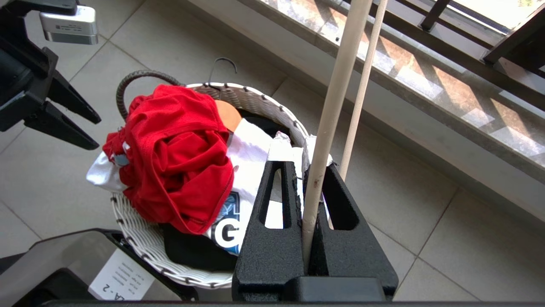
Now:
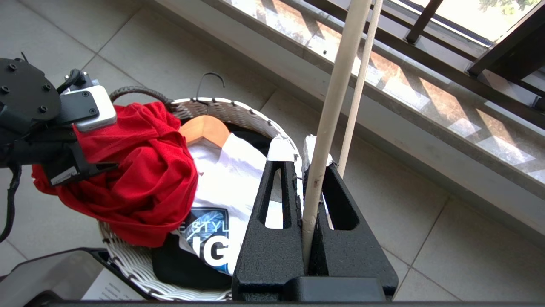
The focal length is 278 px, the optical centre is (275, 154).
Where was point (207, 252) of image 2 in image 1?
[219, 234]
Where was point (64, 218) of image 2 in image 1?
[77, 202]
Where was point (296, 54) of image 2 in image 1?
[308, 41]
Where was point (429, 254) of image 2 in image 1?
[436, 245]
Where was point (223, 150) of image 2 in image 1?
[235, 134]
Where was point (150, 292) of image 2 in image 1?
[162, 271]
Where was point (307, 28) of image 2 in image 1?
[320, 14]
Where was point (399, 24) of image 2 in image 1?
[414, 11]
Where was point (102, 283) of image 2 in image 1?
[116, 263]
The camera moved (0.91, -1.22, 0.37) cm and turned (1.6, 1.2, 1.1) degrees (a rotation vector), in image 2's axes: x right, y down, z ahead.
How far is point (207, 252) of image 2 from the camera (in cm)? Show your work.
Match in image 1: (219, 234)
Lens distortion: small
Corrected for the turn = (219, 234) rotated by (-1.6, -1.2, -1.1) degrees = (214, 244)
Disparity in y = 244 − 252 = -8 px, too small to triangulate
Estimated depth ≈ 42.9 cm
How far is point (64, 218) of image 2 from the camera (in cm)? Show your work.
Match in image 1: (77, 202)
Lens distortion: small
Corrected for the turn = (77, 202) rotated by (-1.6, -1.2, -1.1) degrees = (68, 215)
Disparity in x = 68 − 64 = 4 px, too small to triangulate
Estimated depth ≈ 80.9 cm
